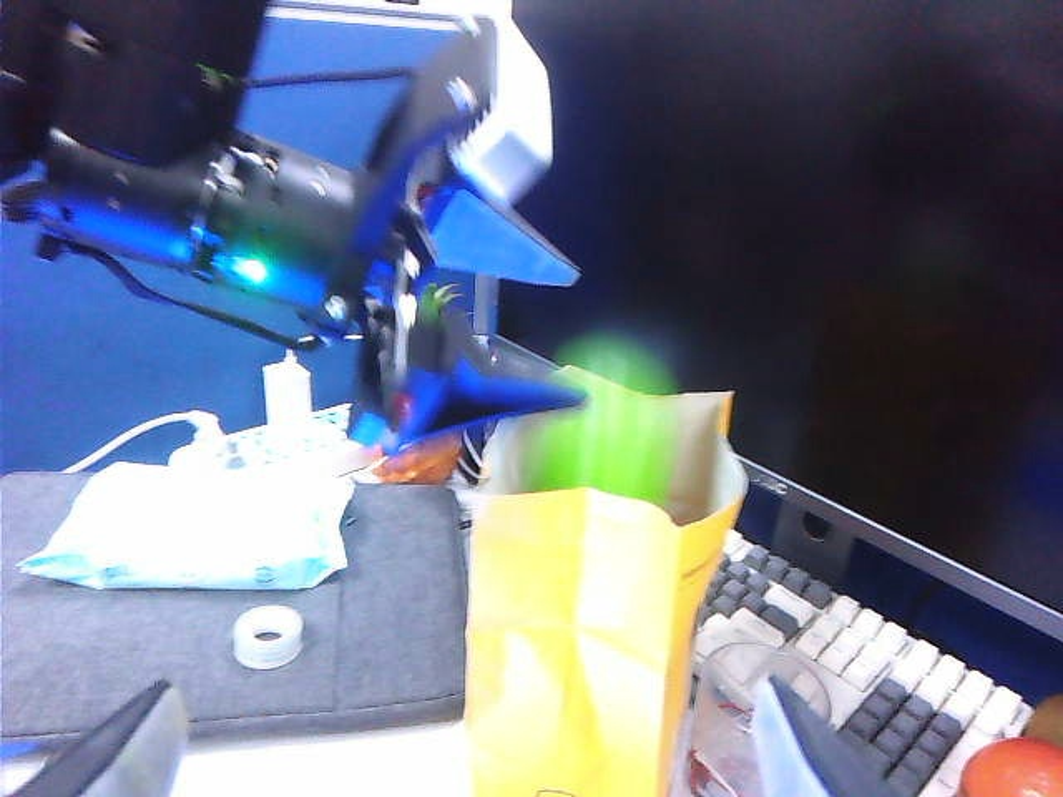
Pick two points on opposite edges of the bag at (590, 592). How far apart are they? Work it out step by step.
Actual span ≈ 9.3 cm
Edges: (471, 574), (694, 609)
Span in pixels = √((694 - 471)² + (609 - 574)²) = 226 px
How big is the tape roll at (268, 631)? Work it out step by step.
Actual span ≈ 4.9 cm
Edges: (233, 636), (301, 636)
Span in pixels = 301 - 233 = 68 px
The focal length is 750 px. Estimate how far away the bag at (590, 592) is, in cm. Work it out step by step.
Distance = focal length × actual span / span in pixels = 750 × 9.3 / 226 = 30.9 cm
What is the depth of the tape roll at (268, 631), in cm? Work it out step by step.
Distance = focal length × actual span / span in pixels = 750 × 4.9 / 68 = 54.0 cm
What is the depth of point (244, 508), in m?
0.648
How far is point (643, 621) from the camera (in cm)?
30.6
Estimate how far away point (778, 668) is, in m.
0.543
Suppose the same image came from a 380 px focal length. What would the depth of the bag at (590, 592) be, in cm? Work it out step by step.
Distance = focal length × actual span / span in pixels = 380 × 9.3 / 226 = 15.6 cm
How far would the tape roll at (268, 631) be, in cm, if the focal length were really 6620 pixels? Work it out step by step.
Distance = focal length × actual span / span in pixels = 6620 × 4.9 / 68 = 477.0 cm
